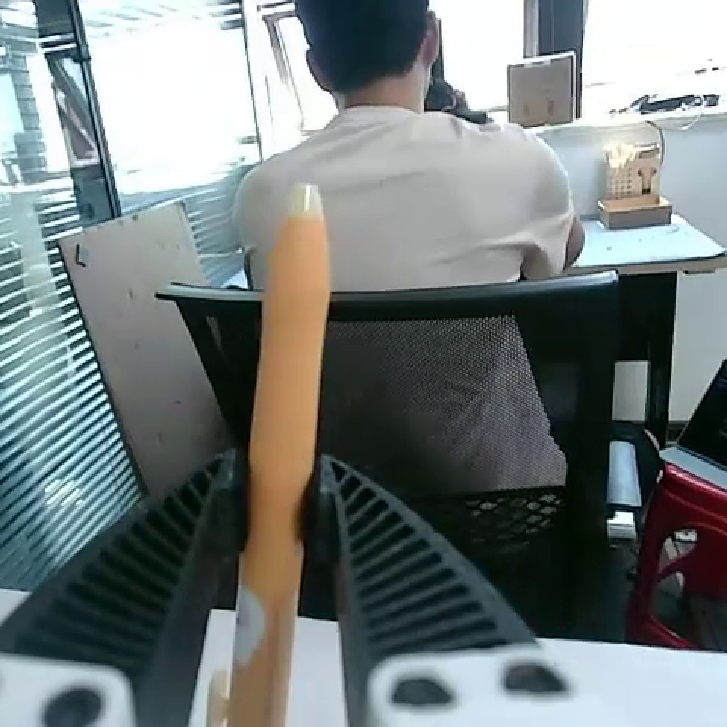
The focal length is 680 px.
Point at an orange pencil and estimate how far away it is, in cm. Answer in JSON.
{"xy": [299, 276], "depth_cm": 12.4}
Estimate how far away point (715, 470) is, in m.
1.162
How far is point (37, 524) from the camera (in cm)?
115.0
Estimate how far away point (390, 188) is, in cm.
79.2
